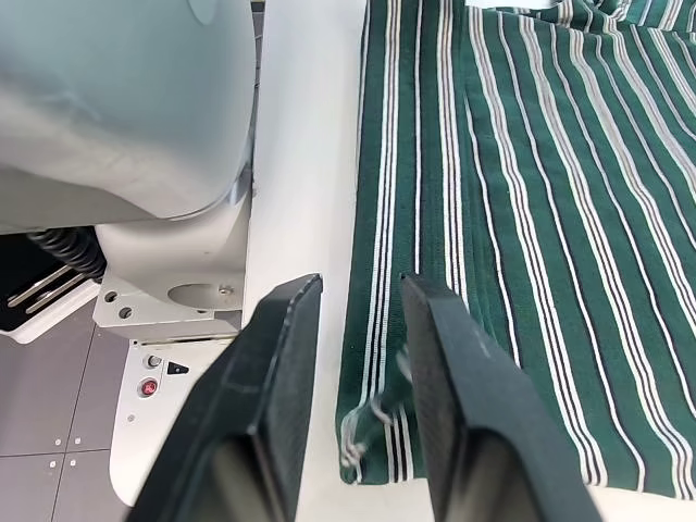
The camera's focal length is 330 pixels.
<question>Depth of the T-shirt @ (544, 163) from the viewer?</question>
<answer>199 millimeters.</answer>
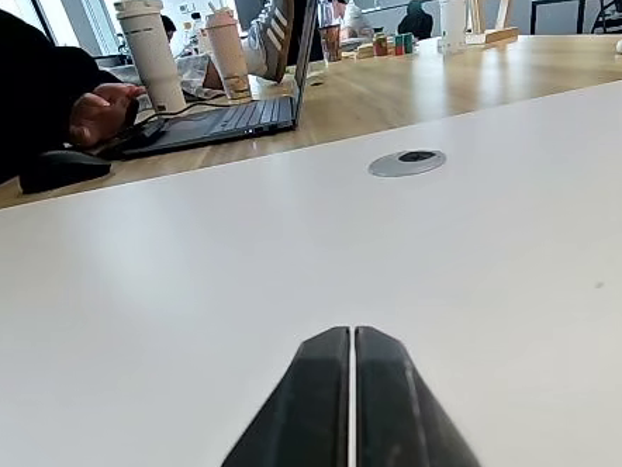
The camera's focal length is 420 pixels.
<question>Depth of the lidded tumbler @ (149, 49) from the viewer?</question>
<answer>886 millimeters.</answer>
